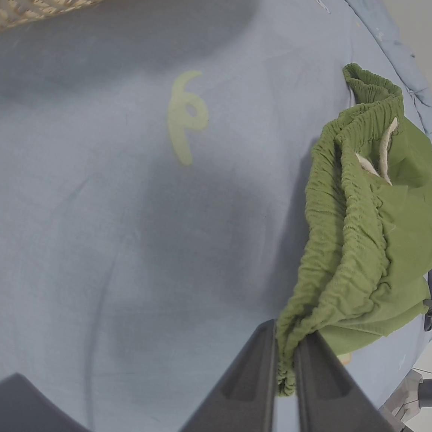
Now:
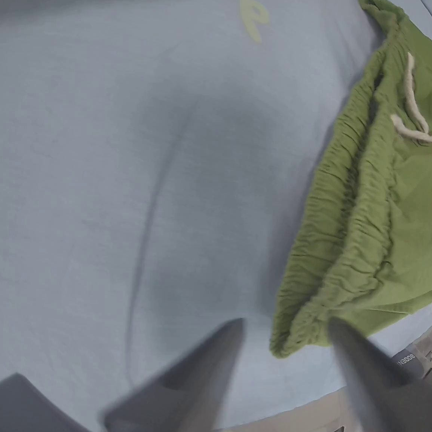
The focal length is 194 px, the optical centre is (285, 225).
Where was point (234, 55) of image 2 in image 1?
[159, 185]
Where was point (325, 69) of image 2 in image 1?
[278, 177]
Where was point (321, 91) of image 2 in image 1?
[270, 210]
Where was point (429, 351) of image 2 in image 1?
[402, 403]
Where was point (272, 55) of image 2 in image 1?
[210, 176]
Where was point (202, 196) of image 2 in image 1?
[137, 366]
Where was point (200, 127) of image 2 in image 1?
[122, 296]
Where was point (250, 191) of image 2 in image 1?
[187, 352]
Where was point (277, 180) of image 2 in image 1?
[217, 333]
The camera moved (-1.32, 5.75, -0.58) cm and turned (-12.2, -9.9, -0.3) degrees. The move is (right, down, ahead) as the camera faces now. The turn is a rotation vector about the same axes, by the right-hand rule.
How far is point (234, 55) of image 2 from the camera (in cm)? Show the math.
Match in image 1: (159, 185)
Lens distortion: too large to triangulate
Estimated depth ≈ 8.1 cm
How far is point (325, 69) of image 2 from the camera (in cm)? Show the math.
Match in image 1: (278, 177)
Lens distortion: too large to triangulate
Estimated depth ≈ 11.4 cm
